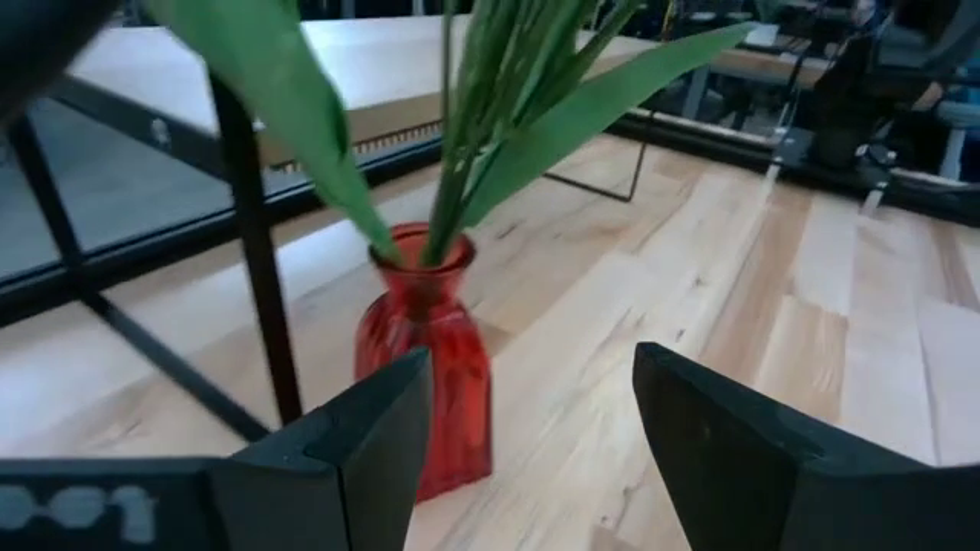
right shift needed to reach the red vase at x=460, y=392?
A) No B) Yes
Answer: A
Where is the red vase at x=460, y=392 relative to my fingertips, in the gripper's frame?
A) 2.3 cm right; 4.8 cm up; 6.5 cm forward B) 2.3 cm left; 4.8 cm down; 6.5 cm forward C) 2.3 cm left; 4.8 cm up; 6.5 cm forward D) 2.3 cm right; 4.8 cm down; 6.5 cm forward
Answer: B
